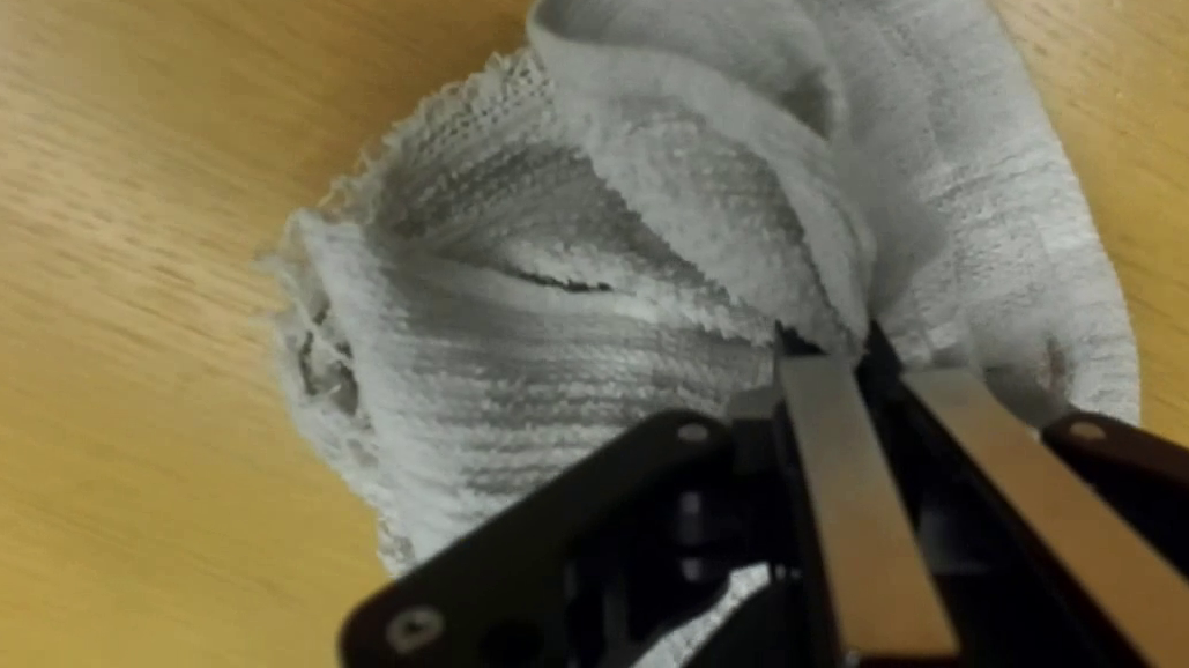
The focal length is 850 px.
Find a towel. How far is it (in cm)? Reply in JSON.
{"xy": [752, 151], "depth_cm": 15.7}
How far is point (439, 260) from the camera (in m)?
0.174
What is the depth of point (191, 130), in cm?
19.0
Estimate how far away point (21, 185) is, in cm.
19.6
